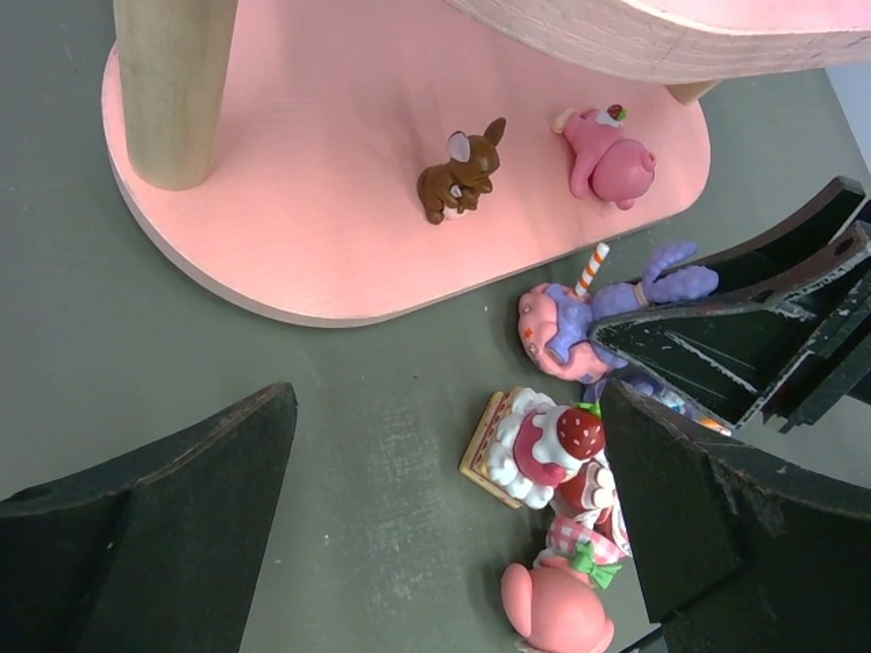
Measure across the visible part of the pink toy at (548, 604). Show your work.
Physical size ~ 4.4 cm
Edge pixels: (502, 604), (602, 604)
Size in pixels = 602 - 502 = 100 px
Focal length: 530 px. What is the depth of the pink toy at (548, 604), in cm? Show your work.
Distance from the camera = focal length * physical size / size in pixels = 530 * 4.4 / 100 = 23.3 cm
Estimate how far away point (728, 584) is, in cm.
8.0
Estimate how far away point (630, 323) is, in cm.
25.4
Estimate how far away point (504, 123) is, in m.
0.232
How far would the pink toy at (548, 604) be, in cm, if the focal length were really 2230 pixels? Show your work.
Distance from the camera = focal length * physical size / size in pixels = 2230 * 4.4 / 100 = 98.1 cm
